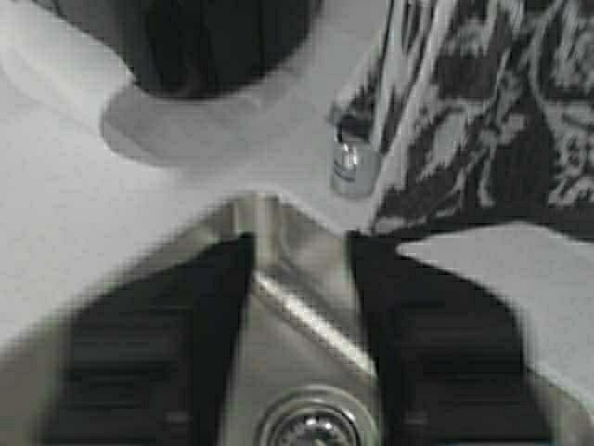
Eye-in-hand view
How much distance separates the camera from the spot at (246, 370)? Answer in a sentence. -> Relative to the camera, the spot at (246, 370) sits at a depth of 20.7 inches.
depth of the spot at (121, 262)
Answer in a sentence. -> From the look of it, the spot at (121, 262) is 17.4 inches from the camera.
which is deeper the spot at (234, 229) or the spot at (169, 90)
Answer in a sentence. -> Of the spot at (234, 229) and the spot at (169, 90), the one sitting further away is the spot at (234, 229).
